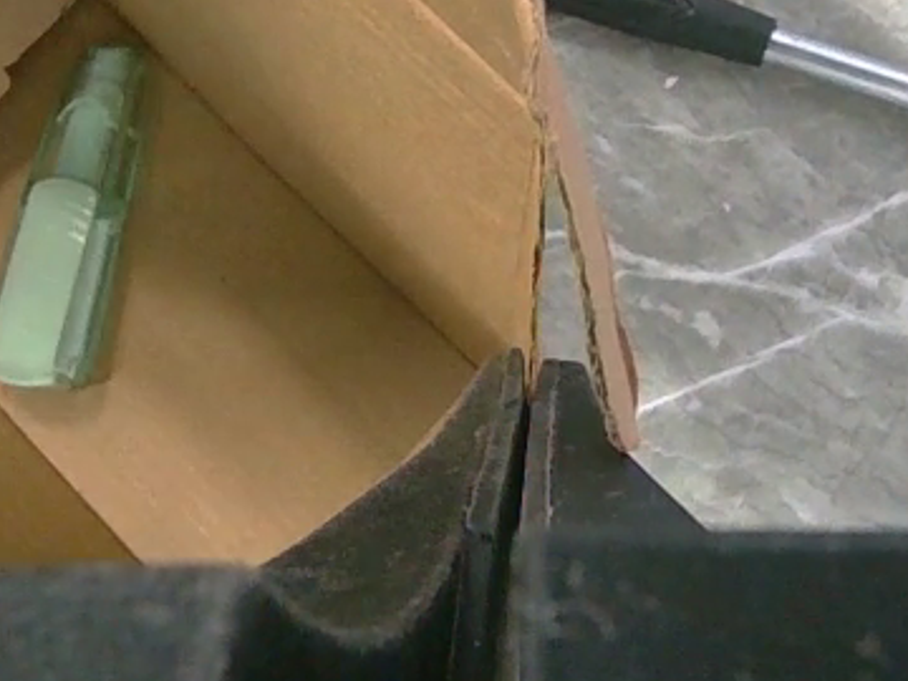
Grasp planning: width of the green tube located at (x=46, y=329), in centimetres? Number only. 2.4
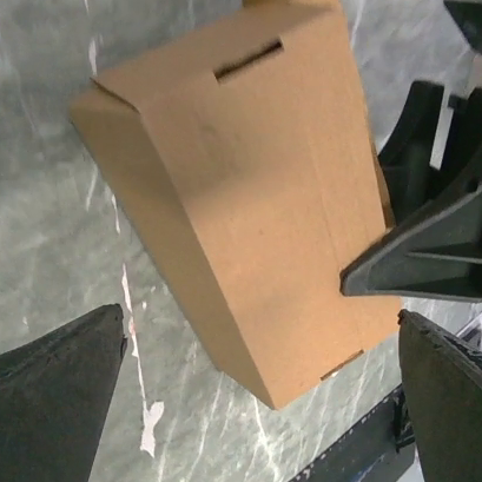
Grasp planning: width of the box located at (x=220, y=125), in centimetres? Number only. 11.5
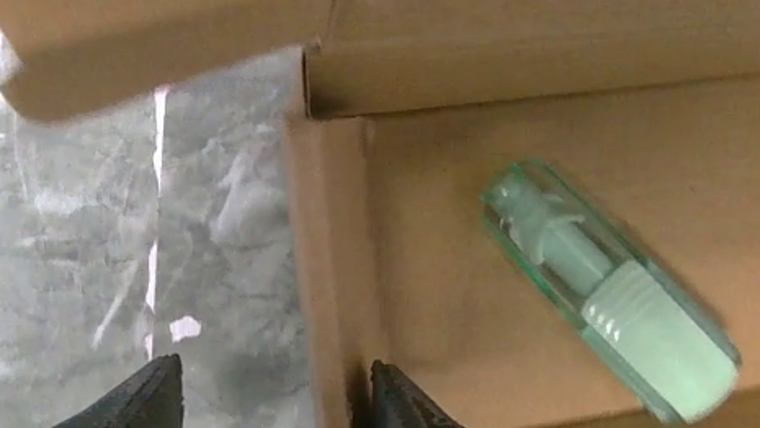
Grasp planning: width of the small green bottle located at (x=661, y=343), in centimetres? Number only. 2.4
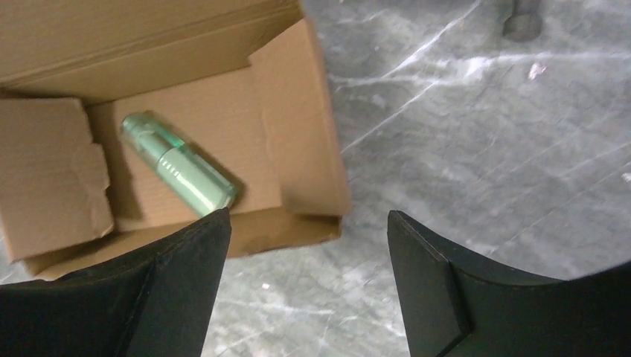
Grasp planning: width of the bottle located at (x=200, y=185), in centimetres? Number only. 2.5
